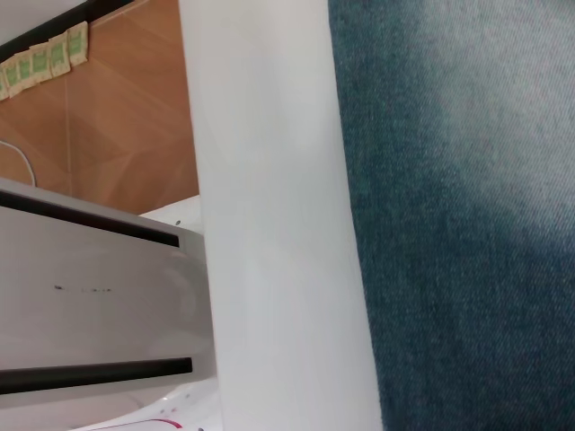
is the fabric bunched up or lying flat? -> the part in view is lying flat.
what is the distance from camera to the spot at x=161, y=145 minus the distance to the bare table strip at x=269, y=225
Use m. Reply in plain English. -> Looks like 0.996 metres.
For this image, determine the depth of the spot at x=490, y=215. Use m. Reply in plain English. -> Close to 0.216 metres.
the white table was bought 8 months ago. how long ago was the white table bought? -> 8 months ago
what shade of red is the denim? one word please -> blue
Distance of the spot at x=396, y=102 from the lens? Use m. Reply in plain English. -> It's roughly 0.240 metres from the lens.
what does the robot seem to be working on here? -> it looks like it's handling or folding a piece of denim clothing on a white table.
